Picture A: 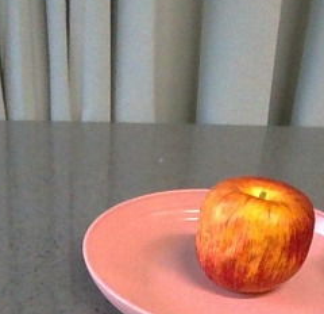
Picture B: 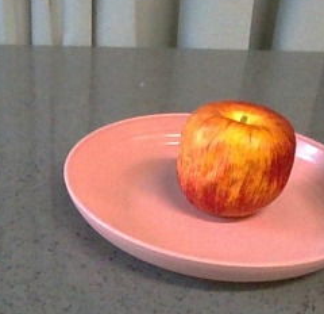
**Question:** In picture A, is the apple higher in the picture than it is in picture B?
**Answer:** No

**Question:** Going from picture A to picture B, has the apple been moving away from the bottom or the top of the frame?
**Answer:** The bottom

